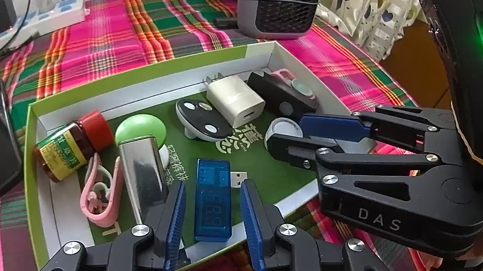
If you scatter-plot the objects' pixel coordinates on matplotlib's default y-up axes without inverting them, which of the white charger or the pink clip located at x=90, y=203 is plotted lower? the white charger
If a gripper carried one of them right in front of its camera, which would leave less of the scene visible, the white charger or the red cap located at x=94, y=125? the white charger
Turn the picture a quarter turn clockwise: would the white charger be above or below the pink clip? below
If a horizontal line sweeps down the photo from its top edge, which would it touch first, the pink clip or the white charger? the white charger
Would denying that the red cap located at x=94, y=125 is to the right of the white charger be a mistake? no
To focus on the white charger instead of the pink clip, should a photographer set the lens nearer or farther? farther
